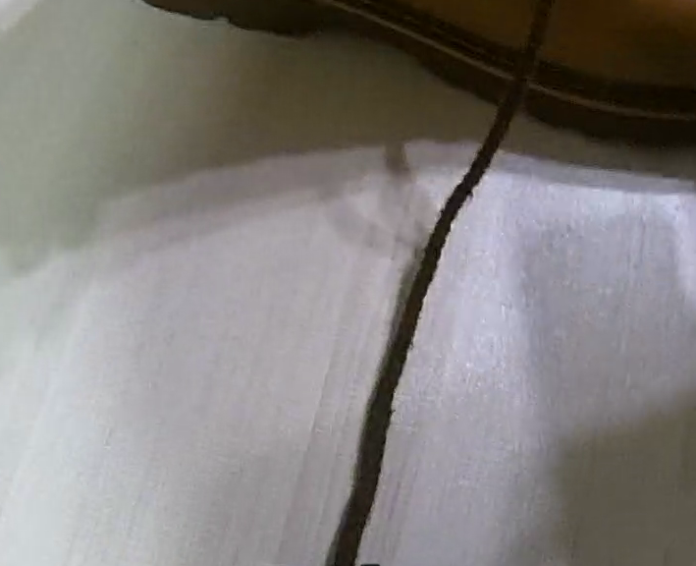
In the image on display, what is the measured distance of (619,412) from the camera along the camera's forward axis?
0.18 m

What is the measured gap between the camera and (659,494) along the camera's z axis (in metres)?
0.17

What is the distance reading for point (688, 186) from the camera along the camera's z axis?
21.5cm

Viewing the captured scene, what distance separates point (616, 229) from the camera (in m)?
0.21

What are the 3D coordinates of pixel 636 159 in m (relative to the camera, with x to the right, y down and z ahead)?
(0.090, -0.041, 0.218)

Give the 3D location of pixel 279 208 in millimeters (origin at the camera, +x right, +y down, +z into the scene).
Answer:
(-19, -21, 205)

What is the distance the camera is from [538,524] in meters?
0.17

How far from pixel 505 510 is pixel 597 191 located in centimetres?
10.1

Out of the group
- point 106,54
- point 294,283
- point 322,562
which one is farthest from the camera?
point 106,54

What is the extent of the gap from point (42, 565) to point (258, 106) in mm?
146

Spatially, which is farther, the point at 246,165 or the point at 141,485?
the point at 246,165

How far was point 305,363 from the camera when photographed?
0.18 meters

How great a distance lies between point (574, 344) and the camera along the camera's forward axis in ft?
0.62

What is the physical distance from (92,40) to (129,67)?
0.072 feet

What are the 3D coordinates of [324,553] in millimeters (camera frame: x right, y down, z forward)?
(-5, 62, 162)

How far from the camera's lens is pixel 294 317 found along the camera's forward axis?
0.623 feet

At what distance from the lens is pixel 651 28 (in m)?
0.19

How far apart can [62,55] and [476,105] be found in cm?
14.0

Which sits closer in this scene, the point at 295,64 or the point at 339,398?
the point at 339,398

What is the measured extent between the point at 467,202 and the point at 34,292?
0.12m

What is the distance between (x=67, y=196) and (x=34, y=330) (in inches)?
1.73

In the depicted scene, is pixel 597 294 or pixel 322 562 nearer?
pixel 322 562

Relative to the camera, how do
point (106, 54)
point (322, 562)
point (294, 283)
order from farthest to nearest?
point (106, 54) → point (294, 283) → point (322, 562)
